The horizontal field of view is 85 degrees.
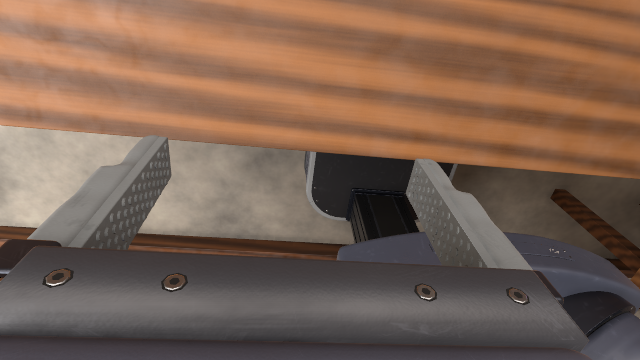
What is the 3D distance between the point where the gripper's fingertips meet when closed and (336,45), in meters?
0.30

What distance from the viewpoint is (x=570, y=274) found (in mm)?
485

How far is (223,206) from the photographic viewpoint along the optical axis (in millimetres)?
1453

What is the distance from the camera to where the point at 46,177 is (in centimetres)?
133.6

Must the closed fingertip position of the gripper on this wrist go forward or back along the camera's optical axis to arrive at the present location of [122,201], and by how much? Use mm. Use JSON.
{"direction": "back", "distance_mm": 52}

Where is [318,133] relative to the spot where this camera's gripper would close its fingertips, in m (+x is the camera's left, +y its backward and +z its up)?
(-0.010, -0.310, 0.056)

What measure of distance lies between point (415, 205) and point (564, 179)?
5.450 feet

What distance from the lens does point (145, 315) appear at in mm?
61

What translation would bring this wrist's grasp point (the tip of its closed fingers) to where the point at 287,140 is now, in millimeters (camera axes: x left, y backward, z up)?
(32, -312, 47)

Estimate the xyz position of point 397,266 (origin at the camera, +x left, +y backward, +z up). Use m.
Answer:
(-0.017, -0.079, -0.019)

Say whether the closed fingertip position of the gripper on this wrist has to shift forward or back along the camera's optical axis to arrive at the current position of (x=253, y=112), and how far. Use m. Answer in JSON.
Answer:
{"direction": "forward", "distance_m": 0.289}

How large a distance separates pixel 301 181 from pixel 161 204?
0.58 metres

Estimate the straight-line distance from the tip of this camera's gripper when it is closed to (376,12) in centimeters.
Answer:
31.2

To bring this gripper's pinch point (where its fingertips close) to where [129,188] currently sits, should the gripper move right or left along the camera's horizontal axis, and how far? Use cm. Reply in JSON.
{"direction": "left", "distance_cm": 5.1}

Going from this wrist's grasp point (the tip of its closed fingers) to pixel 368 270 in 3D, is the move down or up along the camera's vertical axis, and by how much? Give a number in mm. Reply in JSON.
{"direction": "down", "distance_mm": 26}

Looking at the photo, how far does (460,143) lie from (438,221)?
0.40 m

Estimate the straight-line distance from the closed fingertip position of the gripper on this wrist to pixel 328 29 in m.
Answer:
0.30

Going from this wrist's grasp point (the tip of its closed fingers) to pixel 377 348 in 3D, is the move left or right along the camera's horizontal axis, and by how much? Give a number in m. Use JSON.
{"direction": "right", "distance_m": 0.022}

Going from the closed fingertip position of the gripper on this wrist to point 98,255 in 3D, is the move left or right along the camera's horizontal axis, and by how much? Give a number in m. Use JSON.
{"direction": "left", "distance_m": 0.033}

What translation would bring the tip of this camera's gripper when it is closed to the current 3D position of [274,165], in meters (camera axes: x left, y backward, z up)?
(0.166, -1.208, 0.050)
